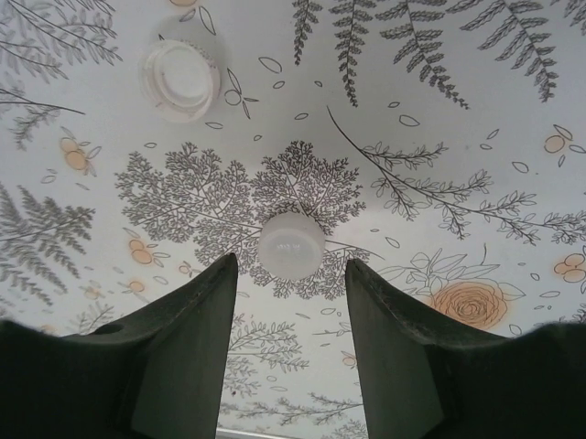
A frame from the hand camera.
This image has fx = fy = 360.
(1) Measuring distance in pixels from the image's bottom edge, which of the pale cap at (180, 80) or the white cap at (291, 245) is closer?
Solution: the white cap
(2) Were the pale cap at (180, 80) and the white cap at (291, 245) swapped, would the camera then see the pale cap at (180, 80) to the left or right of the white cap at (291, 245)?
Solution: right
